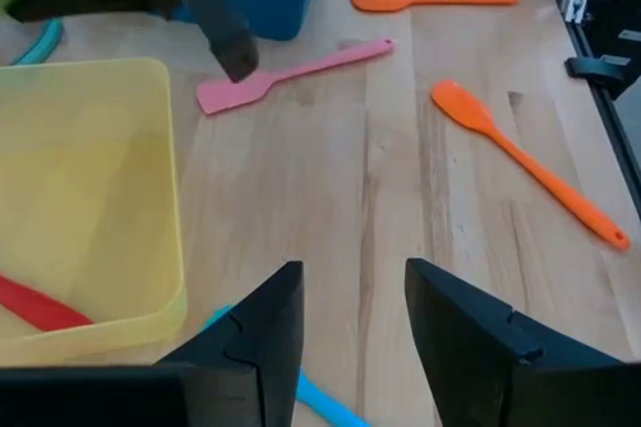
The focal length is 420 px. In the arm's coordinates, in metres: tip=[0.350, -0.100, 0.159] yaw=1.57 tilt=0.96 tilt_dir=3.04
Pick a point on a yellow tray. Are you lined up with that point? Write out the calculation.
Yellow tray: pixel (38, 184)
Where the gripper would land if it went straight down: (292, 390)
Error right in the picture ≈ -0.189 m
Error up in the picture ≈ 0.134 m
Picture right, in the arm's axes = (cos(yaw), sin(yaw)) = (cos(1.57), sin(1.57)) = (0.001, 1.000)
Picture up, in the arm's axes = (-sin(yaw), cos(yaw)) = (-1.000, 0.001)
Move = error right × picture right + error up × picture up = -0.189 × (0.001, 1.000) + 0.134 × (-1.000, 0.001) = (-0.134, -0.189) m
Goal = tip + move = (0.350, -0.100) + (-0.134, -0.189) = (0.216, -0.289) m
Length of the move = √((-0.134)² + (-0.189)²) = 0.232 m
Lined up (within 0.02 m)? 0.232 ≥ 0.02, so no
